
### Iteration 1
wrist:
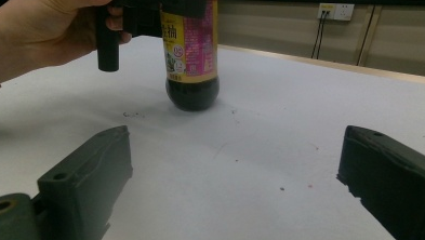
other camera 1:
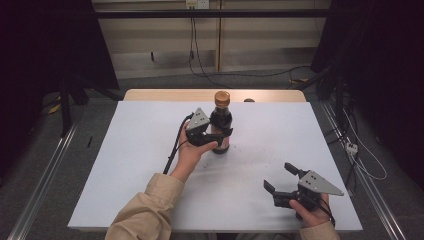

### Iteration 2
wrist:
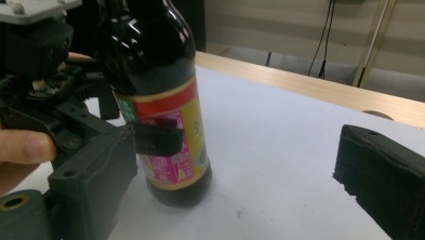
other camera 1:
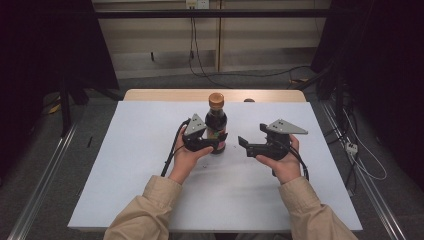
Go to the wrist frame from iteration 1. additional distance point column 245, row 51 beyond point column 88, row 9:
12.9 inches
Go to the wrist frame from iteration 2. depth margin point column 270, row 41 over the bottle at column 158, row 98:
52.9 inches
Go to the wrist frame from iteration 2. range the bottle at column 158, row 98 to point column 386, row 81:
62.4 inches
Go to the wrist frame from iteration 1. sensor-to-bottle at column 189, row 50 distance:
9.8 inches
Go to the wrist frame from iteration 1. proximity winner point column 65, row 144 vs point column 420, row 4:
point column 65, row 144
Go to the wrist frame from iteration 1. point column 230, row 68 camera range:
16.4 inches
